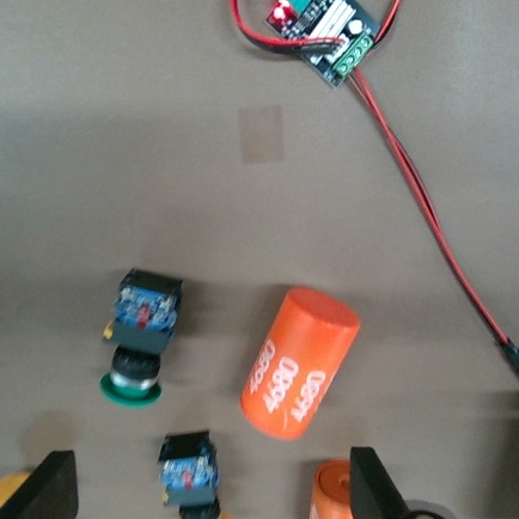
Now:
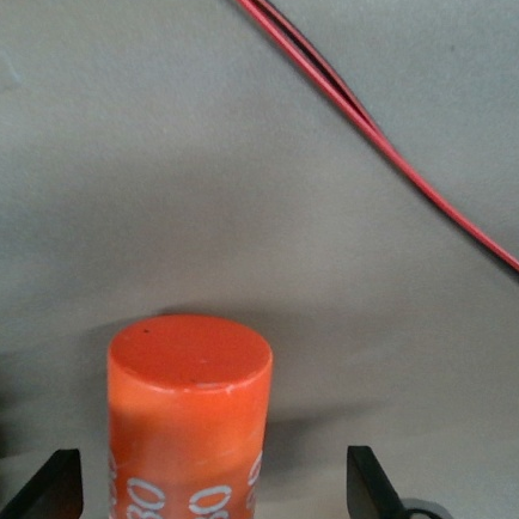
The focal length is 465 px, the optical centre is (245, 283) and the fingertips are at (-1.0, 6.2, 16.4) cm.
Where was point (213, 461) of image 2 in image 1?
[326, 359]
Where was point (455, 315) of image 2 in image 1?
[447, 331]
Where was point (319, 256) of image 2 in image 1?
[390, 281]
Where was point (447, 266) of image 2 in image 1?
[451, 304]
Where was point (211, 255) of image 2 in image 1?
[337, 265]
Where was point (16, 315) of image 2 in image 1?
[231, 265]
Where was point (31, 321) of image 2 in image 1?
[238, 270]
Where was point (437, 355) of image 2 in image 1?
[431, 350]
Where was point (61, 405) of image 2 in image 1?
[232, 318]
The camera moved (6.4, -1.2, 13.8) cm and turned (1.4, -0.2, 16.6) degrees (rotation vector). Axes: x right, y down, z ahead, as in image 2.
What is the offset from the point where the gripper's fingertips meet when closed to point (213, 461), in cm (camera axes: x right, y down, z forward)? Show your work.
In image 1: (326, 359)
Lens distortion: small
Corrected for the turn = (326, 359) rotated by (-1.4, 0.2, -16.6) degrees = (348, 344)
Shift in x = 348 − 213 = 135 px
Pixels from centre = 348 − 245 = 103 px
Depth = (focal length × move right − pixels from centre × move ahead) / shift = (465 × 6.4 − 103 × 13.8) / 135 = (2976 − 1421.4) / 135 = 1554.6 / 135 = 11.5 cm
Right of the camera = (x − centre x) × depth / focal length = (213 − 245) × 11.5 / 465 = -0.8 cm
Down from the camera = (y − centre y) × depth / focal length = (461 − 283) × 11.5 / 465 = 4.4 cm
Offset = (right, down, depth) − fingertips = (-0.8, 4.4, 11.5) − (-1.0, 6.2, 16.4) = (0.2, -1.8, -4.9) cm
Between the fingers? no
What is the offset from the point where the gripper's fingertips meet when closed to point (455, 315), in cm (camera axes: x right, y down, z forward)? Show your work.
In image 1: (447, 331)
Lens distortion: small
Corrected for the turn = (447, 331) rotated by (-1.4, 0.2, -16.6) degrees = (456, 282)
Shift in y = 282 − 315 = -33 px
Pixels from centre = 282 − 283 = -1 px
Depth = (focal length × move down − pixels from centre × move ahead) / shift = (465 × (-1.2) − (-1) × 13.8) / (-33) = (-558 − (-13.8)) / (-33) = -544.2 / (-33) = 16.5 cm
Right of the camera = (x − centre x) × depth / focal length = (455 − 245) × 16.5 / 465 = 7.5 cm
Down from the camera = (y − centre y) × depth / focal length = (315 − 283) × 16.5 / 465 = 1.1 cm
Offset = (right, down, depth) − fingertips = (7.5, 1.1, 16.5) − (-1.0, 6.2, 16.4) = (8.5, -5.1, 0.1) cm
Between the fingers? no
